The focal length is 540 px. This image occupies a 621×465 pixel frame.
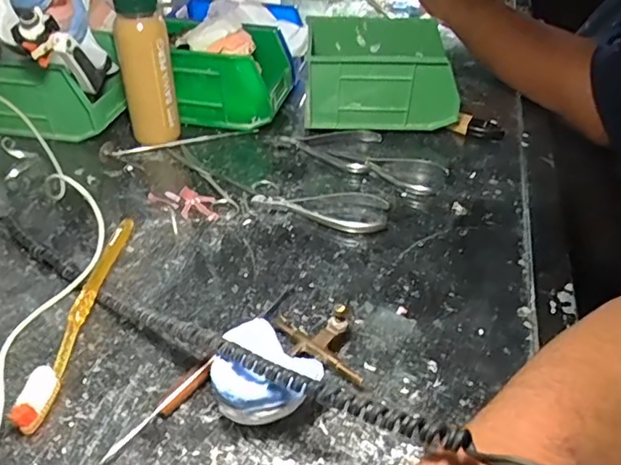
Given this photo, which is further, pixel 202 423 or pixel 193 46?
pixel 193 46

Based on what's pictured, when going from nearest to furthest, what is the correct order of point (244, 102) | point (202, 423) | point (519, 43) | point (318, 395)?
point (318, 395)
point (202, 423)
point (244, 102)
point (519, 43)

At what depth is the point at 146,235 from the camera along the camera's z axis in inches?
18.43

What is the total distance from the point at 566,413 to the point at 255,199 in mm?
322

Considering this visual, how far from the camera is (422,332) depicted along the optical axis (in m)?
0.38

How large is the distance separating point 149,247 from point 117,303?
7.9 centimetres

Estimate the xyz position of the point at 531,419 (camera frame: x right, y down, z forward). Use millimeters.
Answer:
(103, 87, 252)

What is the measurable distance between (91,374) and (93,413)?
0.03 metres

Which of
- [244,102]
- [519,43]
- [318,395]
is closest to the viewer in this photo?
[318,395]

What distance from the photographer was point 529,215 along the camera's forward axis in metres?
0.49

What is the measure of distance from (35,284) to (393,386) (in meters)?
0.28

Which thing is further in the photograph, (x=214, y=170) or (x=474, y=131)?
(x=474, y=131)

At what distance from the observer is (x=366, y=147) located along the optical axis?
0.59m

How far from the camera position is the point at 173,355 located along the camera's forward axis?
1.195 ft

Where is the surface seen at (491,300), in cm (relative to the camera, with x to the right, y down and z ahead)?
(13.9, 5.3, 41.4)

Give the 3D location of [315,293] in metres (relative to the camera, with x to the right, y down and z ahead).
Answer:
(0.004, 0.047, 0.415)

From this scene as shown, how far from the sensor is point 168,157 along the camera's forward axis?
562mm

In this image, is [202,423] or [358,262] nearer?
[202,423]

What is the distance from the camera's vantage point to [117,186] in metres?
0.53

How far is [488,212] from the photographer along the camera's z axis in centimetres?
50.0

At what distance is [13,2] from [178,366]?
372 mm

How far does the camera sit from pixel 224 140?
60.2cm

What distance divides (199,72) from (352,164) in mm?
196
